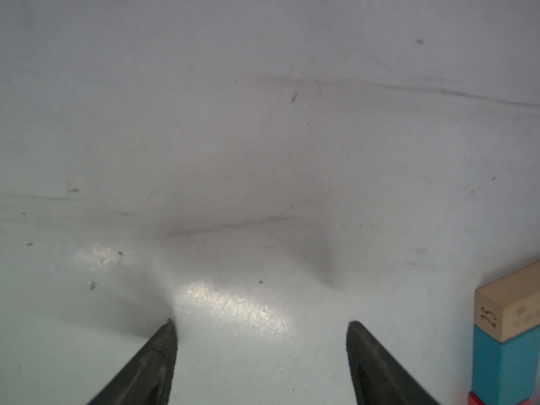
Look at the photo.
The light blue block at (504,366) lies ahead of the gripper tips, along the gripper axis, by 0.015 meters.
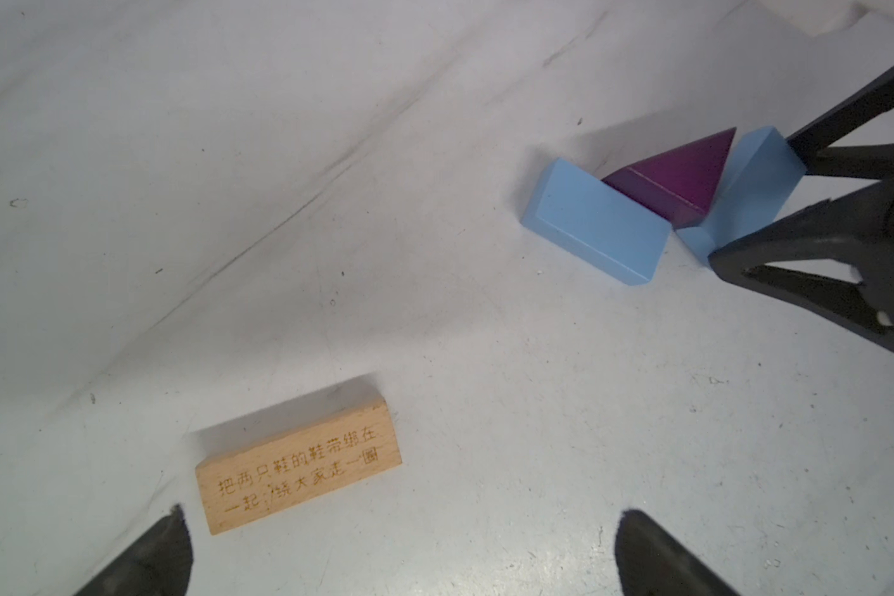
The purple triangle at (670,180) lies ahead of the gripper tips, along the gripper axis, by 0.112 meters.
